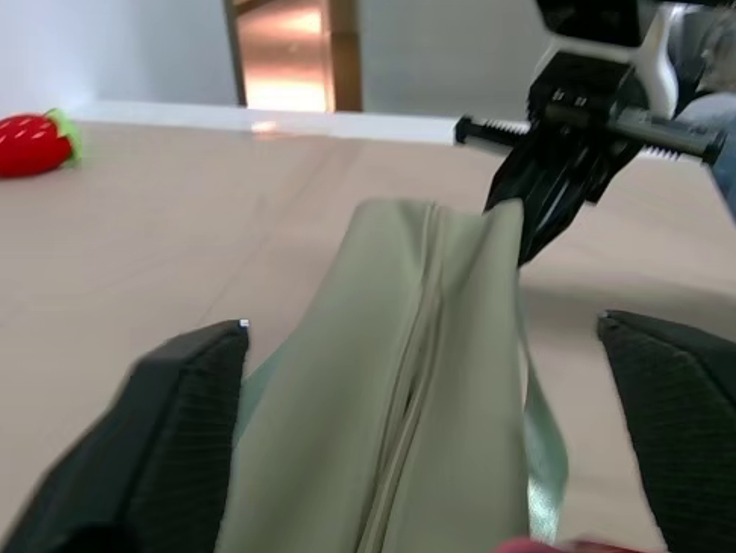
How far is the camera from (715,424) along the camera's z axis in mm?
68

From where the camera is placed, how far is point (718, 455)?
2.63 inches

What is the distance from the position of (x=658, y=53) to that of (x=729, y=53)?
7.4 cm

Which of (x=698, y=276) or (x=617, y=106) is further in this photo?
(x=698, y=276)

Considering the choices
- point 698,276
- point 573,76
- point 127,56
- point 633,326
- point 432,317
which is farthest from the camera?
point 127,56

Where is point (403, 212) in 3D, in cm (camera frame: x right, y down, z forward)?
(1.4, -2.4, 22.6)

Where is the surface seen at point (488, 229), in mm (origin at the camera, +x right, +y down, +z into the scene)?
(44, -17, 216)

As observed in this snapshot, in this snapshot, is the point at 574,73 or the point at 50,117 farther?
the point at 50,117

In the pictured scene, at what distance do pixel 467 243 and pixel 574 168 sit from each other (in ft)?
0.259

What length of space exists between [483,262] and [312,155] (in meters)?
0.500

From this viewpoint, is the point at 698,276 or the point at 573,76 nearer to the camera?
the point at 573,76

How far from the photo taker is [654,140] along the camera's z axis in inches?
9.90

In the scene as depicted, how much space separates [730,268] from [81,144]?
25.70 inches

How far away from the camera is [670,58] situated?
12.09 inches

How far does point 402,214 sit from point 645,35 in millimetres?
129

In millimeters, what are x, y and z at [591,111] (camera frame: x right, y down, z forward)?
(95, -70, 255)

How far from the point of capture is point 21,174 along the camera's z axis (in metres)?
0.641

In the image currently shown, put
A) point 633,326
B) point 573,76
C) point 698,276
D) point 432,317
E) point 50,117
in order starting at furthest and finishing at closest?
point 50,117 → point 698,276 → point 573,76 → point 432,317 → point 633,326

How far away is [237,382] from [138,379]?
0.90 inches

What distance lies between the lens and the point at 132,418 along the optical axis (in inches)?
2.64

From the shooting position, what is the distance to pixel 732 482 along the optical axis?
6.4cm

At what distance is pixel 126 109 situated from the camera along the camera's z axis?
82.2 centimetres

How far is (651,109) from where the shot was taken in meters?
0.264
